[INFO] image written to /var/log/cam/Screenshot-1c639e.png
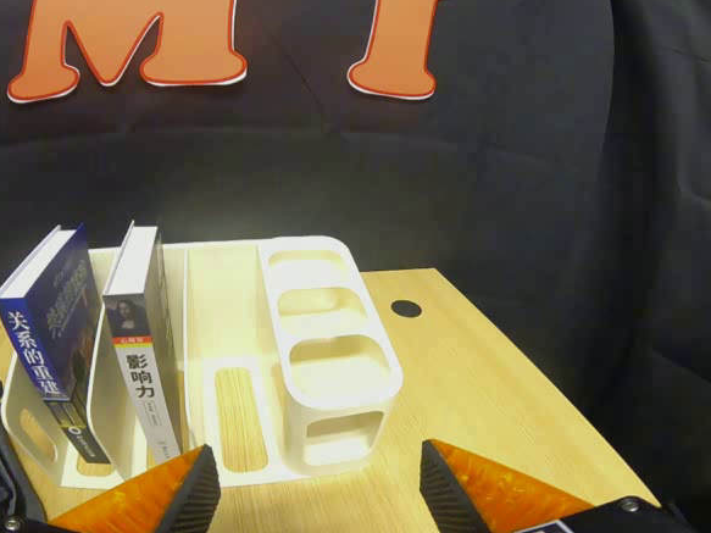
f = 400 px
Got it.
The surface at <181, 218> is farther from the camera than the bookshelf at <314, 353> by 237 mm.
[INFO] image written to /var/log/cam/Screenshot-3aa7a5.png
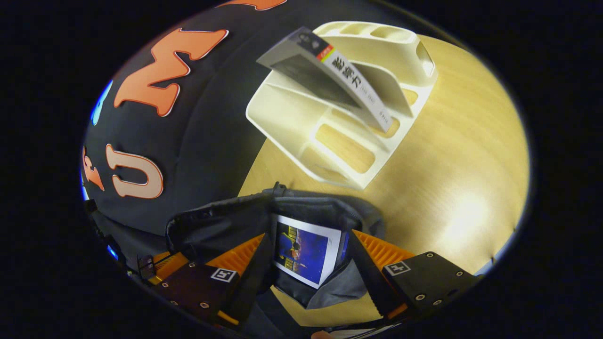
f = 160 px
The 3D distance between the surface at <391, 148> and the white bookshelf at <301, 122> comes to 209 mm.
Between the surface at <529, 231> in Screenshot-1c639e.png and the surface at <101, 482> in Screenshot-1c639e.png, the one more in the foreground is the surface at <101, 482> in Screenshot-1c639e.png.
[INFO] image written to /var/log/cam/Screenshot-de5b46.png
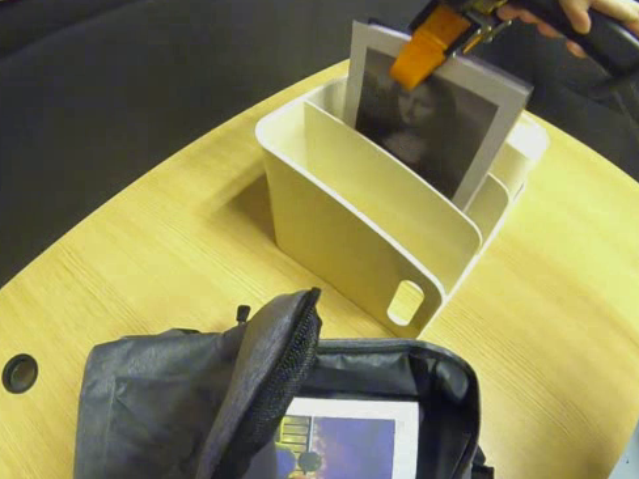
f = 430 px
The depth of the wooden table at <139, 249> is 519 mm.
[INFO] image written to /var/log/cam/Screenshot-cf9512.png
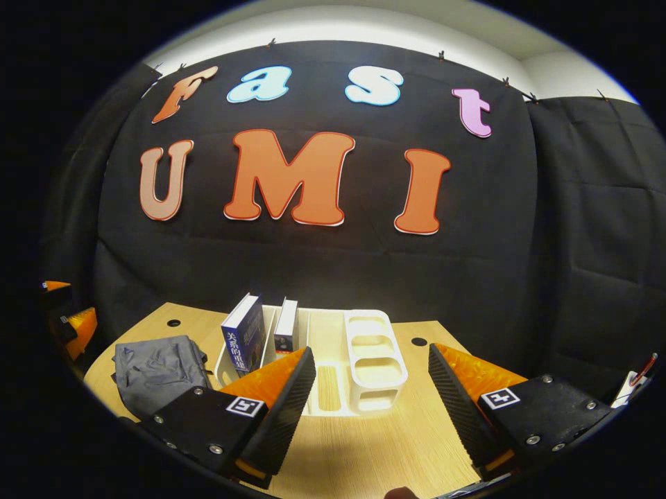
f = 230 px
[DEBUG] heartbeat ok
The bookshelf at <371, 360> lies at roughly 372 mm from the camera.
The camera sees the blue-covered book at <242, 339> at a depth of 316 mm.
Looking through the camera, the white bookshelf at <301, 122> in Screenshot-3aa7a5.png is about 336 mm away.
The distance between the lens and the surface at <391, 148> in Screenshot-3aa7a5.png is 226 mm.
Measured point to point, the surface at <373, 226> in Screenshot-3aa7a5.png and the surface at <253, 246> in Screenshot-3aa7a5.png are 178 mm apart.
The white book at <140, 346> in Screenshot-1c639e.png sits 243 mm from the camera.
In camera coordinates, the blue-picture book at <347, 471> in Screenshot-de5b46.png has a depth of 331 mm.
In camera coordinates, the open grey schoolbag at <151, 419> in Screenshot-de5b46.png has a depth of 360 mm.
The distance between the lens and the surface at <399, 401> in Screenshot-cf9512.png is 378 mm.
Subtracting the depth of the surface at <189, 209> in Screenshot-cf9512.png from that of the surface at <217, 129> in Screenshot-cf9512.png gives -86 mm.
